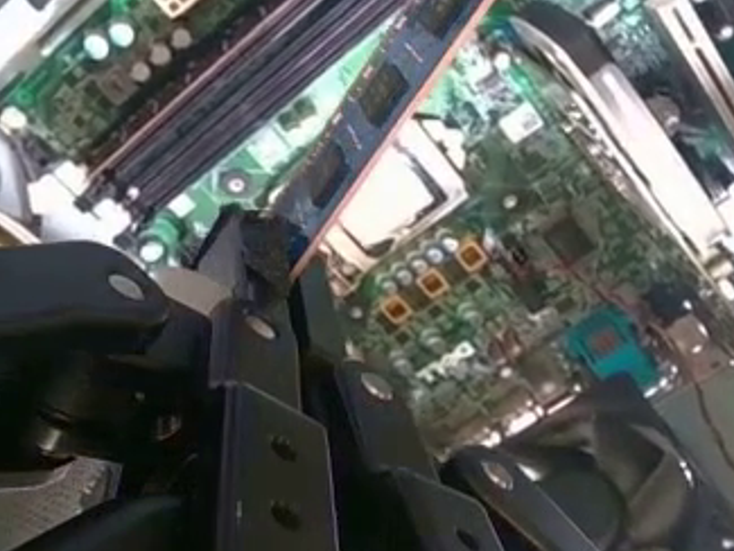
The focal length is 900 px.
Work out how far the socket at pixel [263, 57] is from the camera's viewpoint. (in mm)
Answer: 309 mm.
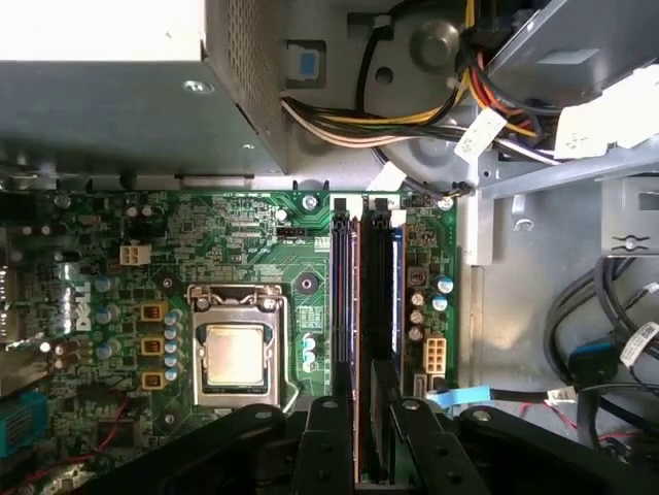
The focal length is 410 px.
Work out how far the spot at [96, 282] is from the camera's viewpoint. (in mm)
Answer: 210 mm.
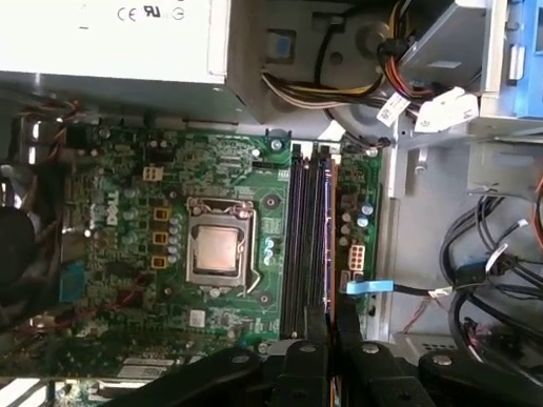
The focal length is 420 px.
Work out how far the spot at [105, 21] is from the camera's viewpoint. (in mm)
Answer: 175 mm.
